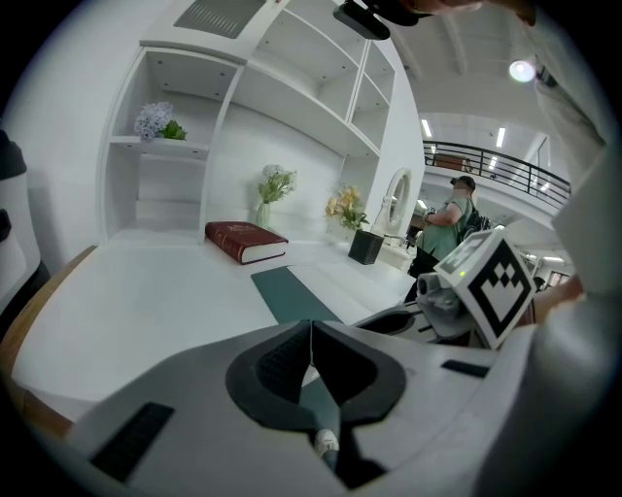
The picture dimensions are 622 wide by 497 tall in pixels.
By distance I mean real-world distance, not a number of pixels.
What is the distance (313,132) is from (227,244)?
60.4 centimetres

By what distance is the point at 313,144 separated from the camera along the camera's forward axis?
62.4 cm

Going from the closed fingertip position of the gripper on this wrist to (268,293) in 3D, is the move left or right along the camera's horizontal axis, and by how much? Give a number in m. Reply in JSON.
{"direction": "left", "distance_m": 0.082}

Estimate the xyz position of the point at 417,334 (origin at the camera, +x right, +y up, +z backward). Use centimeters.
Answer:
(9.0, -6.6, -9.7)

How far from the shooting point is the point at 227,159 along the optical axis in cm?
45.8

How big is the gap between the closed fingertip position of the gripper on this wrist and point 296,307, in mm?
146

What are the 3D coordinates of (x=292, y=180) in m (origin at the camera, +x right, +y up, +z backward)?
(-0.062, 0.274, -0.503)

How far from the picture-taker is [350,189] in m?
0.509

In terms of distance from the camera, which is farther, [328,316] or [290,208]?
[290,208]

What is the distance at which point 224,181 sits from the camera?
1.594ft

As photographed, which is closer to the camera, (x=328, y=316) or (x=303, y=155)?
(x=328, y=316)

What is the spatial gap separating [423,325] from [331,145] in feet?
2.693

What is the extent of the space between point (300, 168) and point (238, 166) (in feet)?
0.954

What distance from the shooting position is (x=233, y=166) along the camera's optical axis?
1.584 feet

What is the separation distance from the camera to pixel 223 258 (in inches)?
12.81

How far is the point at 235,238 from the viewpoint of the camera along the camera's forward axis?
0.341m

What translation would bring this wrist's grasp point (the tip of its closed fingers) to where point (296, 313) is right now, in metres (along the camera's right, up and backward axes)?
(-0.028, -0.045, -0.126)

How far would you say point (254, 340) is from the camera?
0.072m

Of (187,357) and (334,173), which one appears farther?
(334,173)

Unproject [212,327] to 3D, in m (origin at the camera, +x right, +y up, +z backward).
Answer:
(-0.130, -0.099, -0.166)

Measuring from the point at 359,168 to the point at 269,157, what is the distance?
485 mm

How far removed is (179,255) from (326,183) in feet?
2.466

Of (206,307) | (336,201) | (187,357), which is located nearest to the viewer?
(187,357)

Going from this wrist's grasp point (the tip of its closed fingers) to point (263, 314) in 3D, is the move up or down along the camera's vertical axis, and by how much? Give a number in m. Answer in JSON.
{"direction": "down", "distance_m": 0.040}

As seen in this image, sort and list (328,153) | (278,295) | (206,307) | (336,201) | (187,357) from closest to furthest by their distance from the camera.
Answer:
(187,357) → (206,307) → (278,295) → (336,201) → (328,153)

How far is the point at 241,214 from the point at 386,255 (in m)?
1.011

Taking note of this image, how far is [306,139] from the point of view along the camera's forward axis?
0.592 metres
